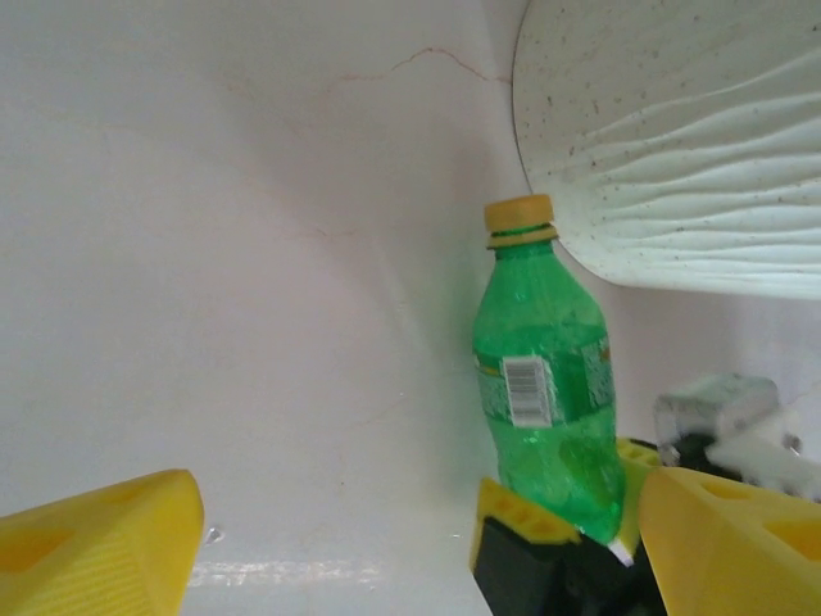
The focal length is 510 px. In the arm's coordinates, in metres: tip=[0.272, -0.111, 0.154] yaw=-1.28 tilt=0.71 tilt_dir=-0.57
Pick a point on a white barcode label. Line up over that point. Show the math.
White barcode label: at (545, 385)
Going straight down, the gripper lands at: (240, 390)
Gap right in the image ≈ 0.109 m
Gap up in the image ≈ 0.000 m
Image right, in the arm's axes = (cos(yaw), sin(yaw)) = (cos(-1.28), sin(-1.28)) = (0.287, -0.958)
Image up, in the arm's axes = (-sin(yaw), cos(yaw)) = (0.958, 0.287)
Move = gap right * image right + gap up * image up = 0.109 * (0.287, -0.958) + 0.000 * (0.958, 0.287) = (0.031, -0.104) m
New position = tip + move = (0.272, -0.111) + (0.031, -0.104) = (0.303, -0.215) m
Length of the move = sqrt(0.031^2 + (-0.104)^2) = 0.109 m
Already lined up (within 0.02 m)? 0.109 >= 0.02, so no
